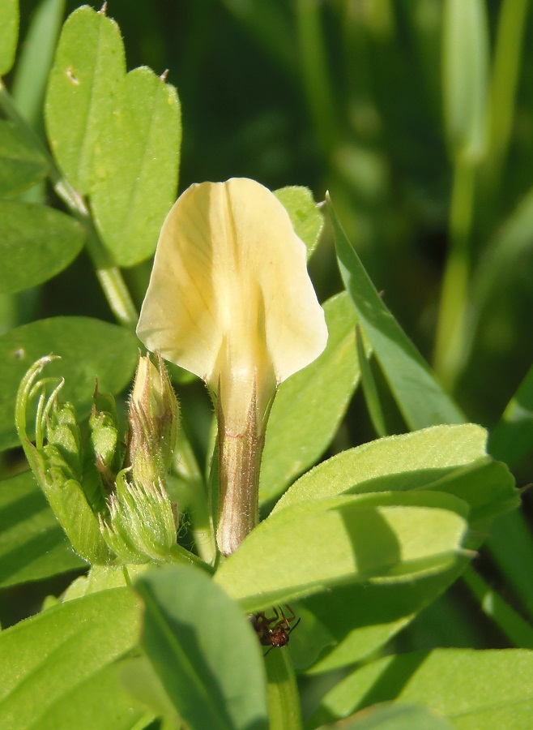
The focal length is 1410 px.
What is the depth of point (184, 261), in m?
0.106
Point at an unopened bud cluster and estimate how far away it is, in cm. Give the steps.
Location: (106, 466)
Edges: (51, 356), (140, 562)
Size in pixels = sqrt((140 - 51)^2 + (562 - 356)^2) = 224 px
Real size: about 1.7 cm
Depth = focal length * real size / size in pixels = 1410 * 1.7 / 224 = 10.7 cm
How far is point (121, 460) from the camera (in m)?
0.107
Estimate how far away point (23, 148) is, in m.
0.132
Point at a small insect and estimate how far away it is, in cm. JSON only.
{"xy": [274, 627], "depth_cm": 10.7}
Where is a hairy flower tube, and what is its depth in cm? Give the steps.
Location: (234, 320)
Edges: (228, 181), (240, 541)
Size in pixels = sqrt((240 - 228)^2 + (541 - 181)^2) = 360 px
Real size: about 2.7 cm
Depth = focal length * real size / size in pixels = 1410 * 2.7 / 360 = 10.6 cm
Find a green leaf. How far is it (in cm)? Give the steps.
Location: (343, 545)
Edges: (215, 577), (462, 518)
Size in pixels = sqrt((462 - 215)^2 + (577 - 518)^2) = 254 px
Real size: about 1.7 cm
Depth = focal length * real size / size in pixels = 1410 * 1.7 / 254 = 9.4 cm
